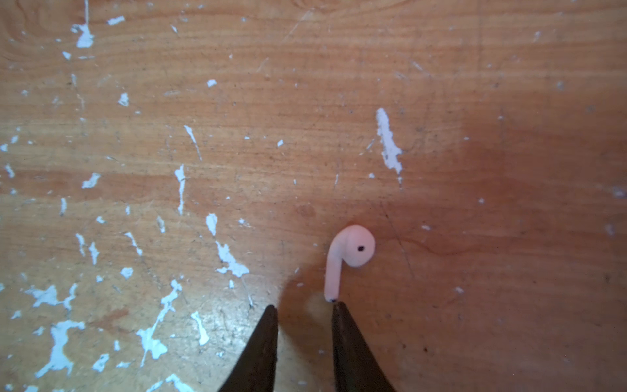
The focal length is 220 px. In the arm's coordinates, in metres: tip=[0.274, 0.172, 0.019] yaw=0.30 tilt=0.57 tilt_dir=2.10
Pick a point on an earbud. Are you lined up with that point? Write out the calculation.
Earbud: pixel (351, 248)
Where the gripper would land: (305, 309)
Offset right in the picture ~ 0.021 m
Offset up in the picture ~ 0.026 m
Picture right, in the arm's axes = (cos(yaw), sin(yaw)) = (cos(0.30), sin(0.30)) = (0.955, 0.296)
Picture up, in the arm's axes = (-sin(yaw), cos(yaw)) = (-0.296, 0.955)
Move = offset right * picture right + offset up * picture up = 0.021 * (0.955, 0.296) + 0.026 * (-0.296, 0.955) = (0.012, 0.031) m
Target = tip + move = (0.274, 0.172) + (0.012, 0.031) = (0.286, 0.203) m
Distance to move = sqrt(0.012**2 + 0.031**2) = 0.033 m
Lined up (within 0.02 m)? 0.033 >= 0.02, so no
